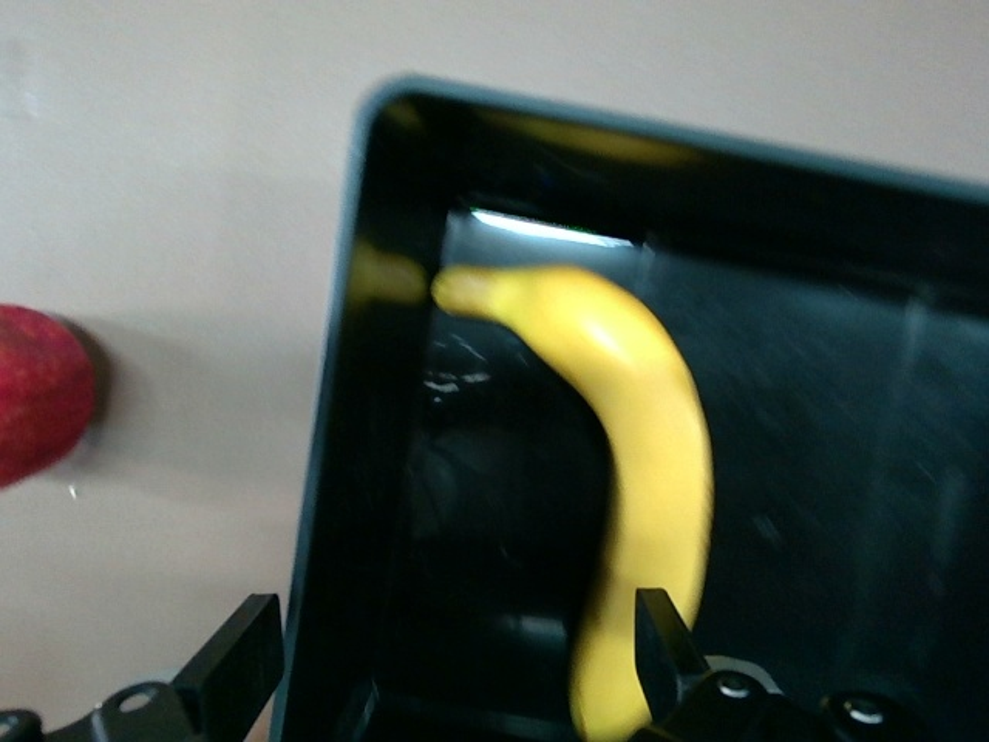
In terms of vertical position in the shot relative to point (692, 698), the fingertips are further up.
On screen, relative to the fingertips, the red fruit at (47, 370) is higher.
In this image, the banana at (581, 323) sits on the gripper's right.
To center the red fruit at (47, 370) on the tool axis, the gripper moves 15.1 centimeters left and 6.1 centimeters up.
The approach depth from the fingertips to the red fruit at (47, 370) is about 5.2 centimeters.
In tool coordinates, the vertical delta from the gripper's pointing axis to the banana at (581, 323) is 7.7 centimeters up.
